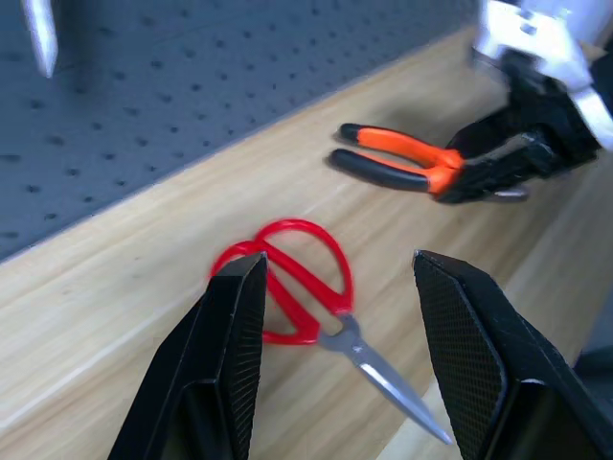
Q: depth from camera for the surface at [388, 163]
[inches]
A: roughly 11.9in
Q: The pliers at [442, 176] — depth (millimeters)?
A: roughly 291mm
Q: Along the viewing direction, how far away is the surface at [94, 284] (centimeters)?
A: roughly 23.5cm
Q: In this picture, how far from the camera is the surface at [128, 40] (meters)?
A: roughly 0.223m
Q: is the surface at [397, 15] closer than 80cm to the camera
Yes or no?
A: yes
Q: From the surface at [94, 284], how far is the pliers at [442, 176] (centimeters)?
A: roughly 25.6cm
